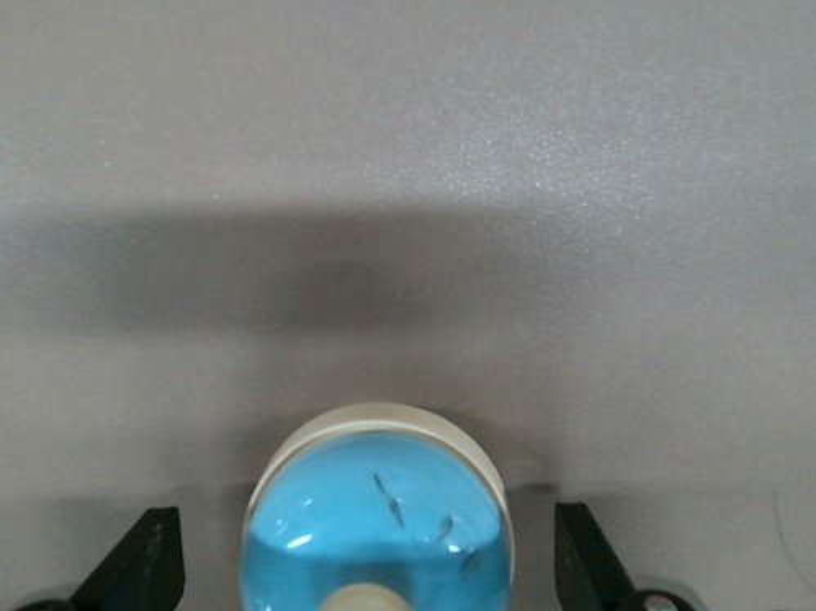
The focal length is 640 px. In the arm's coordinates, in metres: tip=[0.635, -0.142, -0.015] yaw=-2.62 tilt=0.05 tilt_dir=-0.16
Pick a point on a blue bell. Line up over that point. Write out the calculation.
Blue bell: at (378, 556)
Where the gripper would land: (367, 516)
Offset right in the image ~ 0.006 m
Offset up in the image ~ 0.011 m, ignoring height (the point only appears below the landing spot because of the viewpoint)
Image right, in the arm's axes = (cos(yaw), sin(yaw)) = (cos(-2.62), sin(-2.62)) = (-0.867, -0.498)
Image up, in the arm's axes = (-sin(yaw), cos(yaw)) = (0.498, -0.867)
Move = offset right * image right + offset up * image up = 0.006 * (-0.867, -0.498) + 0.011 * (0.498, -0.867) = (0.000, -0.013) m
Goal = tip + move = (0.635, -0.142) + (0.000, -0.013) = (0.635, -0.155) m
Length of the move = sqrt(0.000**2 + (-0.013)**2) = 0.013 m
Lined up to begin with (within 0.02 m)? 0.013 < 0.02, so yes
